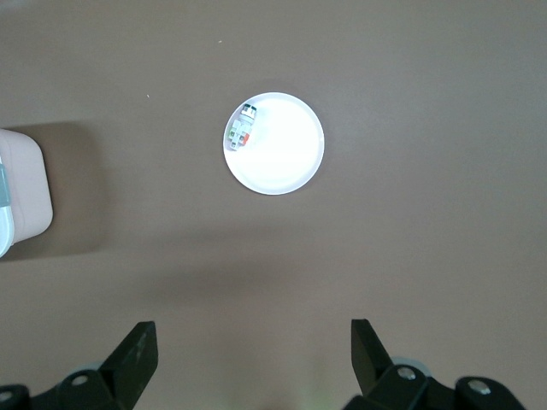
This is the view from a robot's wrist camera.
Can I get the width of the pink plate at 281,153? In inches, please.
7.3 inches or so.
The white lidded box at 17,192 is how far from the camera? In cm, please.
That's 54.0 centimetres.
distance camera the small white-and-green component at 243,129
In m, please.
That's 0.583 metres.
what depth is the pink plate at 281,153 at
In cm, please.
The pink plate at 281,153 sits about 62.0 centimetres away.
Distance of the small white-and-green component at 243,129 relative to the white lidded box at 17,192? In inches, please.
I get 15.3 inches.
